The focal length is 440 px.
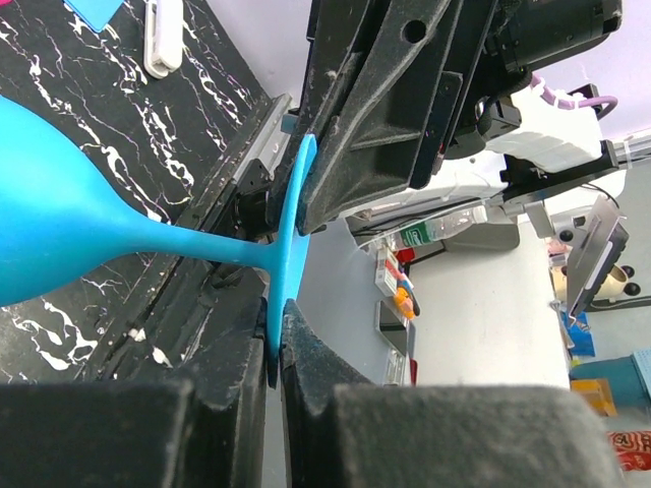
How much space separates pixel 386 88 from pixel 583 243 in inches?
32.45

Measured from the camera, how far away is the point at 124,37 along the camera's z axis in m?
0.475

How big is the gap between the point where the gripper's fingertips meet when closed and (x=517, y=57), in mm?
195

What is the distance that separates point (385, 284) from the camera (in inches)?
36.76

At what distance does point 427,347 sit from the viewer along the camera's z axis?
2864 mm

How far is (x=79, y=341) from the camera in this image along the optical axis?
35.5 cm

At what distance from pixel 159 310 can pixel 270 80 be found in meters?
0.475

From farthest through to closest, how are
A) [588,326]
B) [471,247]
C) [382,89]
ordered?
1. [471,247]
2. [588,326]
3. [382,89]

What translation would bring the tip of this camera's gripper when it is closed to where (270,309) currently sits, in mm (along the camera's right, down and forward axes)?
(3, -2, -32)

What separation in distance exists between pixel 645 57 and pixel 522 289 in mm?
2448

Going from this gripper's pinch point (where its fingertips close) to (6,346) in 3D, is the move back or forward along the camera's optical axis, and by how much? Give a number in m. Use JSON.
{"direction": "forward", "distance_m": 0.156}

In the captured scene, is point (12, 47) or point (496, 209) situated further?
point (496, 209)

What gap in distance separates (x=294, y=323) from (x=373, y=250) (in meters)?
0.854

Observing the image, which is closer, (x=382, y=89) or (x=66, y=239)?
(x=66, y=239)

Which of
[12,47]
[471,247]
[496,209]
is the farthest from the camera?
[471,247]

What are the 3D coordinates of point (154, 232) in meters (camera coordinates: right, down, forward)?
(-0.051, -0.004, 0.127)

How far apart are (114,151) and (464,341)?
2677mm

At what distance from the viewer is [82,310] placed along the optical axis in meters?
0.363

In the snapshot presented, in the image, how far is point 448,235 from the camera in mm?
940

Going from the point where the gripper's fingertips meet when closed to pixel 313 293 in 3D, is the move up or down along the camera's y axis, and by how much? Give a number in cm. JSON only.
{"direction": "down", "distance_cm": 6.0}

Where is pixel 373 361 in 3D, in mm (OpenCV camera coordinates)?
(90, 223, 846)

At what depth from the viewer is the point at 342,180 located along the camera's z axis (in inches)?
6.20

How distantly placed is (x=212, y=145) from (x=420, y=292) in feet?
9.153

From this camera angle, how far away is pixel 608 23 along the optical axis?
23.0cm

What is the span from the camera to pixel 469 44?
0.608 feet

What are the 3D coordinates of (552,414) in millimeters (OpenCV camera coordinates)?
(17, 13, 34)
